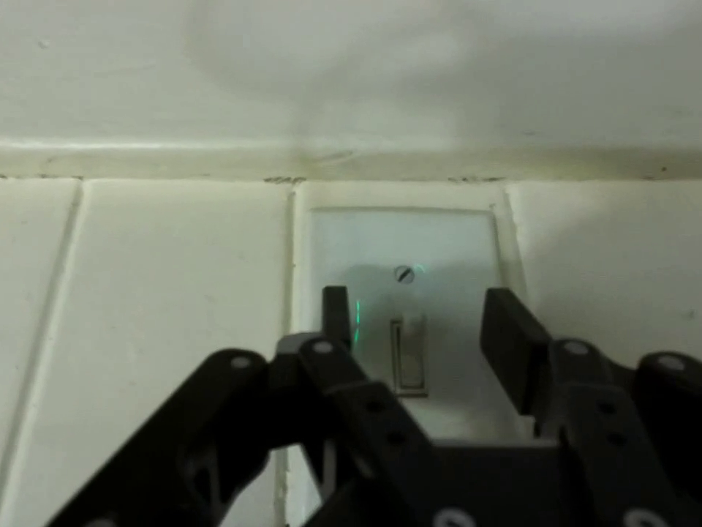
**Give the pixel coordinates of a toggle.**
(413,359)

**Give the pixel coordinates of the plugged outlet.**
No plugged outlet in this image.

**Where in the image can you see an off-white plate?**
(451,248)

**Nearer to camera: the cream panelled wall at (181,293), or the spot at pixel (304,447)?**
spot at pixel (304,447)

